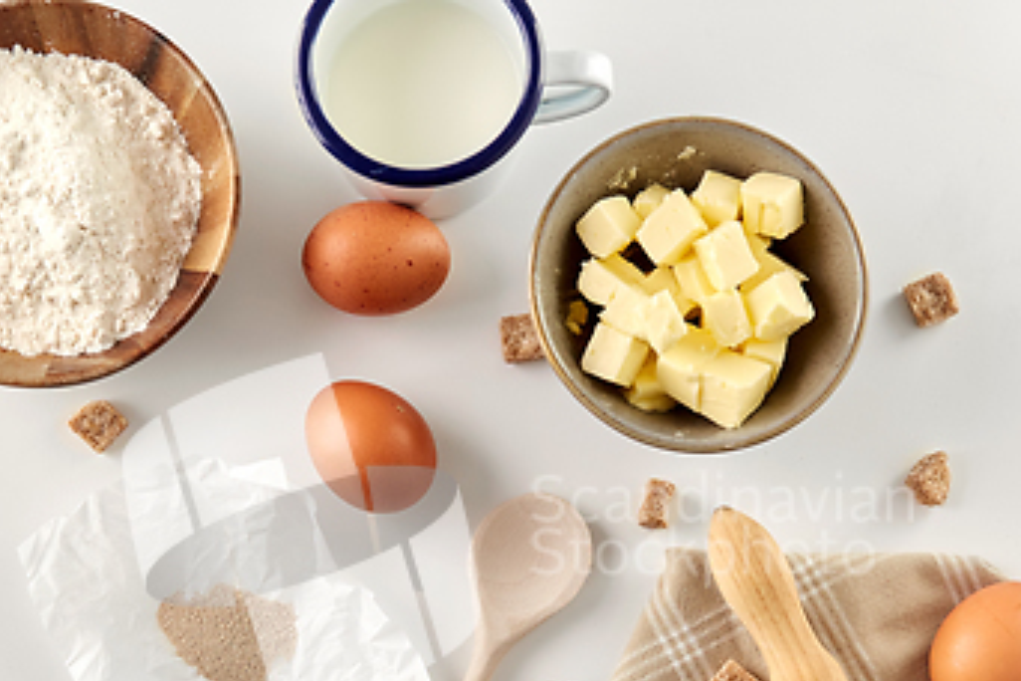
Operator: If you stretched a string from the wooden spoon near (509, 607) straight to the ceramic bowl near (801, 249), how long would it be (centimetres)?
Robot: 18.4 centimetres
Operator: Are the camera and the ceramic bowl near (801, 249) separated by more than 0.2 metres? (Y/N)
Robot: Y
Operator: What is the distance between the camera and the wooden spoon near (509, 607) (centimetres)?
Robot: 48.5 centimetres
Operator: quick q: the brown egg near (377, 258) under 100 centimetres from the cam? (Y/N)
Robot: Y
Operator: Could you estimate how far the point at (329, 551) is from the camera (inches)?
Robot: 19.5 inches
